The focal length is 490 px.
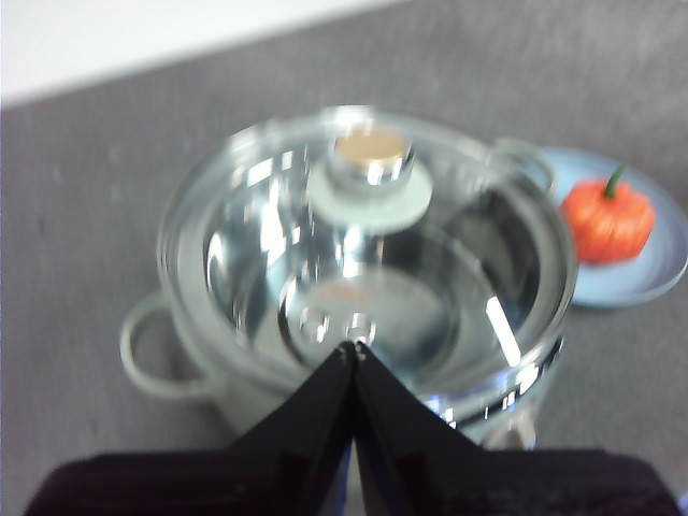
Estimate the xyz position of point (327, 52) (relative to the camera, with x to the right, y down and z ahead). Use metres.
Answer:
(-0.037, -0.310, 0.735)

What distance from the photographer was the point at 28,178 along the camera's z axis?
550 millimetres

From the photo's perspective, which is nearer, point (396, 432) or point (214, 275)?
point (396, 432)

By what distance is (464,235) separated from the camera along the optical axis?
38.1cm

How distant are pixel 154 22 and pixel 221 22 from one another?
98 millimetres

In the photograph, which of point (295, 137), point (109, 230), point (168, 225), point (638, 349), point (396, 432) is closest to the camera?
point (396, 432)

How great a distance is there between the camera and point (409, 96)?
2.132ft

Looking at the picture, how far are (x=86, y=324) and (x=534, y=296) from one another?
1.198ft

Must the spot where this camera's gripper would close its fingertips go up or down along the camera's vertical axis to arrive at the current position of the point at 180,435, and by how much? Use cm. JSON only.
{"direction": "down", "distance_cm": 10.3}

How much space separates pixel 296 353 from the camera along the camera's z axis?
0.372m

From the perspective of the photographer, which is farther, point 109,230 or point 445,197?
point 109,230

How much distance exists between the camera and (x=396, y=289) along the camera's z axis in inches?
16.10

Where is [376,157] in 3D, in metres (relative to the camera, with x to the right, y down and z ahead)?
(0.013, -0.052, 0.250)

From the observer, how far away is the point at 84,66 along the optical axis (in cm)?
66.9

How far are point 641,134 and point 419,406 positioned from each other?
62.0cm

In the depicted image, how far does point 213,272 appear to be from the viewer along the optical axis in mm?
302

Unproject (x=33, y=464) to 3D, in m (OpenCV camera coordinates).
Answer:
(-0.226, 0.147, 0.347)

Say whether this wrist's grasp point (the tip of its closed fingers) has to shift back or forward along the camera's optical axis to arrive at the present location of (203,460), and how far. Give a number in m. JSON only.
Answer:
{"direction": "back", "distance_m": 0.076}

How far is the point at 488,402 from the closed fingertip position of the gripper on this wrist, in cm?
12.4

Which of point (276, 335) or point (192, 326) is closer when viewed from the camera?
point (192, 326)

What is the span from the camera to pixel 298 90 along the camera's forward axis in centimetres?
66.4

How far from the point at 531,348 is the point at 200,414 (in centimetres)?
25.1

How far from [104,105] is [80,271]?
0.953 ft

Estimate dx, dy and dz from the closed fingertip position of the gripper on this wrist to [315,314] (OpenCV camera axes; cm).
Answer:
(-2.9, 1.8, 26.0)

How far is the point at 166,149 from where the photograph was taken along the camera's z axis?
1.904ft

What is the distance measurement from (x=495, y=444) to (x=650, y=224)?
27.0 centimetres

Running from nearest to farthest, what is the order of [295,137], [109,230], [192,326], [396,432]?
[396,432] → [192,326] → [295,137] → [109,230]
